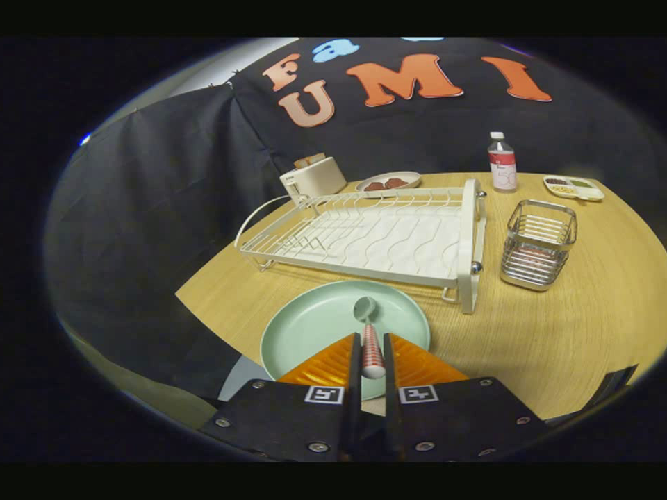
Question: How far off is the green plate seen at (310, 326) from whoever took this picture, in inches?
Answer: 11.2 in.

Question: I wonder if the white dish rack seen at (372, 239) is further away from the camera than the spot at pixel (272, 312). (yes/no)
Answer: Yes.

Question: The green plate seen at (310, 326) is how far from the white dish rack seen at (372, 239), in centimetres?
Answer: 22.1 cm.

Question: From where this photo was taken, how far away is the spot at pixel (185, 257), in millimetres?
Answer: 969 mm.

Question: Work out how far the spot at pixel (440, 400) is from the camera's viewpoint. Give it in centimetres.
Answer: 5.4 cm.

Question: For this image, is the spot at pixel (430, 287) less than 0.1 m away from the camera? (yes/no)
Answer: No.

